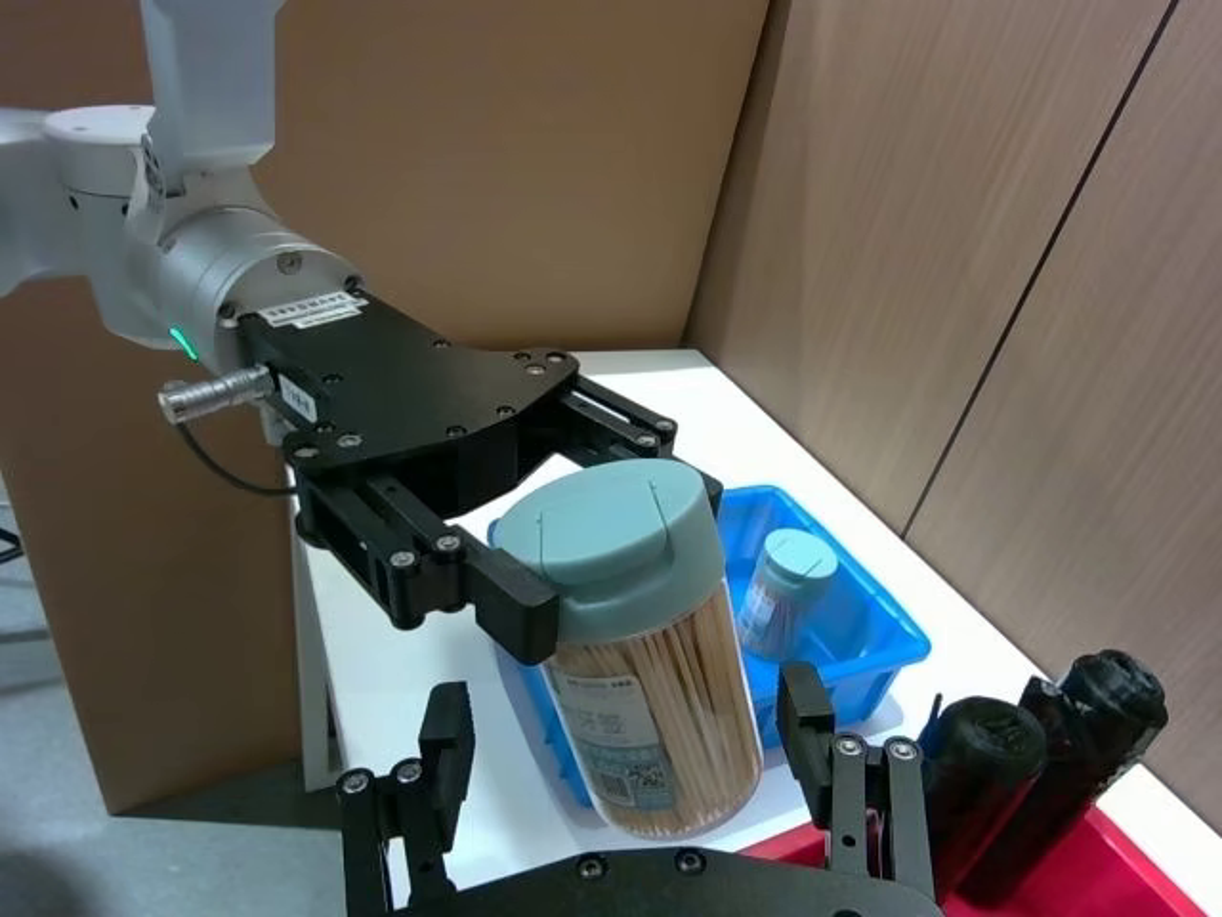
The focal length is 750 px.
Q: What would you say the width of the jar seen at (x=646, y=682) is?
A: Around 0.044 metres.
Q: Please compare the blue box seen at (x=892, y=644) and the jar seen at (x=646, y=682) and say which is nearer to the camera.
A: The jar.
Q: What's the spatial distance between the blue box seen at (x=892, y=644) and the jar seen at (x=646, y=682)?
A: Around 0.372 metres.
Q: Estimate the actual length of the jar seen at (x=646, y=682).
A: Around 0.090 metres.
